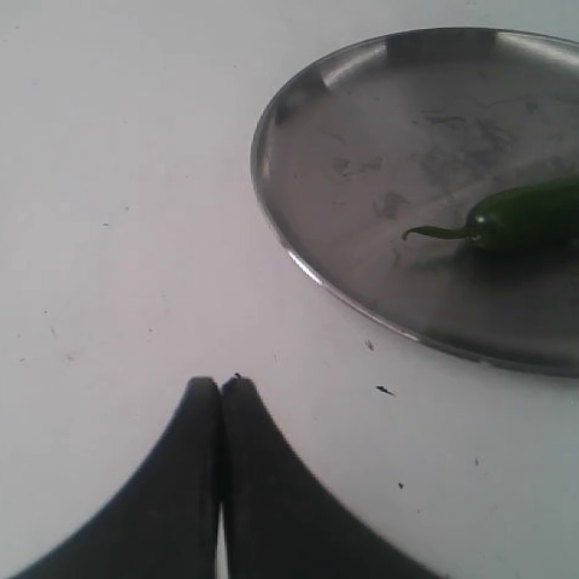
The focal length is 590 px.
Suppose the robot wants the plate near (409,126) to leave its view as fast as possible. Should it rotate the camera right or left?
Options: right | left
left
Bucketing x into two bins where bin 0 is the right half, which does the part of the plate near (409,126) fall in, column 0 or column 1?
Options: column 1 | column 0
column 0
